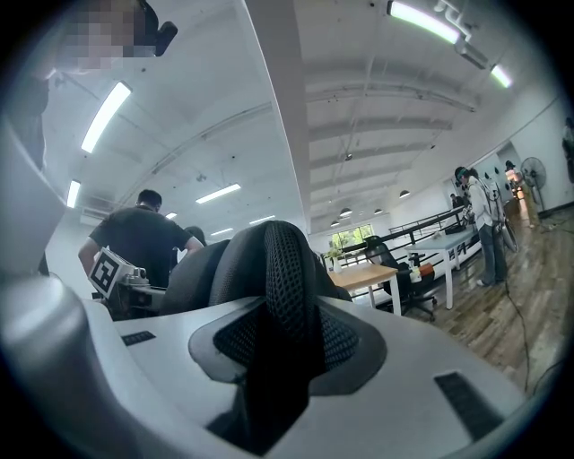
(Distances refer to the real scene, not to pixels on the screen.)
Question: Determine the distance from the spot at pixel column 256, row 120 to the spot at pixel column 334, row 120. A rough figure will do.
Answer: 1.7 metres.

Question: Give the range difference of the spot at pixel column 222, row 222 relative to the spot at pixel column 343, row 151. A rough figure will do.
Answer: 2.8 metres.

Question: Find the real distance, not the image one, between the spot at pixel column 403, row 151 and the spot at pixel column 367, row 244. A rough figure will do.
Answer: 5.0 metres.

